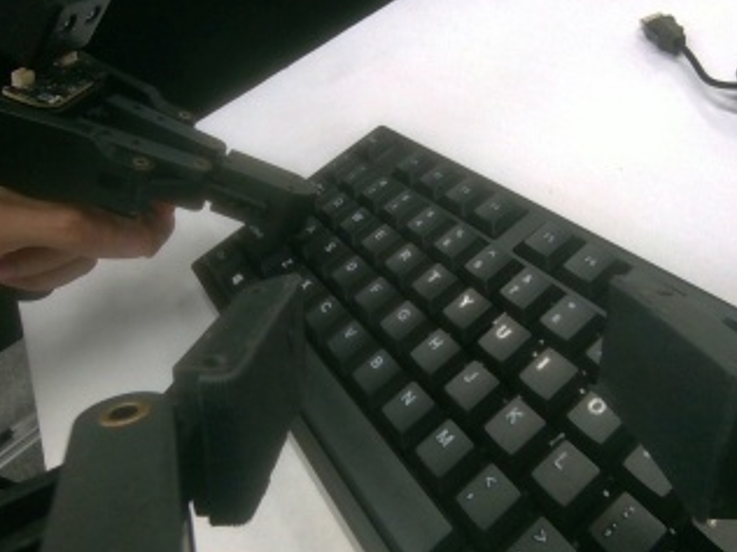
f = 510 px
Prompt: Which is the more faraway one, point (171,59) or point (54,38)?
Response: Point (171,59).

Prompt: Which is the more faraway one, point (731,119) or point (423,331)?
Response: Point (731,119).

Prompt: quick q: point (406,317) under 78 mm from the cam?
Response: No.

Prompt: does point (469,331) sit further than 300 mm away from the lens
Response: No.

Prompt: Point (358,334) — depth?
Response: About 188 mm.

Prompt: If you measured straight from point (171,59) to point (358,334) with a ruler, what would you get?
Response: About 366 mm.

